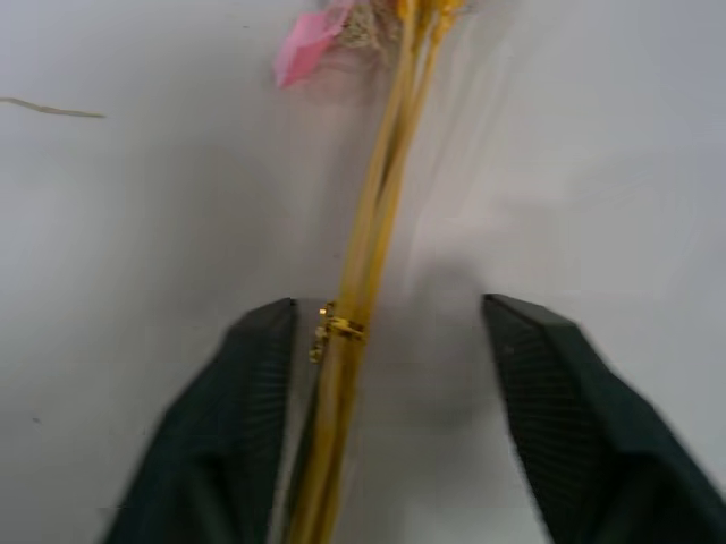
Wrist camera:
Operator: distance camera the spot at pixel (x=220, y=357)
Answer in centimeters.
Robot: 7.2 centimeters
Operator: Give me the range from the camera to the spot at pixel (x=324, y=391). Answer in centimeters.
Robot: 9.1 centimeters
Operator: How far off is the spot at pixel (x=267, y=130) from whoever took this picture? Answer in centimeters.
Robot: 11.7 centimeters
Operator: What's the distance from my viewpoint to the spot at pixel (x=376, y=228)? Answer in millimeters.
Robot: 100 millimeters
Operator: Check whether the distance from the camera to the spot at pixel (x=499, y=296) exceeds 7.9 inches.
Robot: Nope
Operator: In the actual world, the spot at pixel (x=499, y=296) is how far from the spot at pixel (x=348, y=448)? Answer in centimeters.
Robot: 4.6 centimeters
